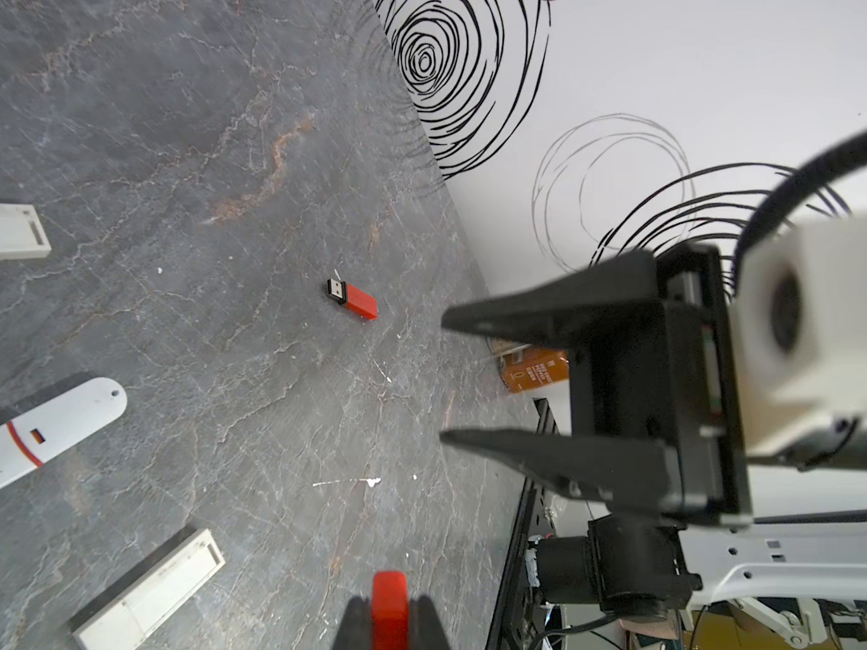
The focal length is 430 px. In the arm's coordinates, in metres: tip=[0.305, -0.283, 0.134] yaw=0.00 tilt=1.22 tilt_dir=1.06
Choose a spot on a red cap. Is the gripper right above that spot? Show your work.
Red cap: pixel (390, 647)
Where the gripper would land: (131, 616)
Error right in the picture ≈ -0.005 m (measured parallel to the ground, though from here the point appears right of the landing spot)
Error up in the picture ≈ -0.006 m
Picture right, in the arm's axes = (cos(yaw), sin(yaw)) = (cos(0.00), sin(0.00)) = (1.000, 0.000)
Picture up, in the arm's axes = (-sin(yaw), cos(yaw)) = (0.000, 1.000)
Move = error right * picture right + error up * picture up = -0.005 * (1.000, 0.000) + (-0.006) * (0.000, 1.000) = (-0.005, -0.006) m
Target = tip + move = (0.305, -0.283) + (-0.005, -0.006) = (0.300, -0.289) m
Length of the move = sqrt((-0.005)^2 + (-0.006)^2) = 0.008 m
Lined up (within 0.02 m)? 0.008 < 0.02, so yes
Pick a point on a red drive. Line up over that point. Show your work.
Red drive: pixel (352, 299)
Where the gripper would land: (131, 616)
Error right in the picture ≈ 0.108 m
Error up in the picture ≈ 0.201 m
Picture right, in the arm's axes = (cos(yaw), sin(yaw)) = (cos(0.00), sin(0.00)) = (1.000, 0.000)
Picture up, in the arm's axes = (-sin(yaw), cos(yaw)) = (0.000, 1.000)
Move = error right * picture right + error up * picture up = 0.108 * (1.000, 0.000) + 0.201 * (0.000, 1.000) = (0.108, 0.201) m
Target = tip + move = (0.305, -0.283) + (0.108, 0.201) = (0.413, -0.082) m
Length of the move = sqrt(0.108^2 + 0.201^2) = 0.228 m
Lined up before moving (within 0.02 m)? 0.228 >= 0.02, so no
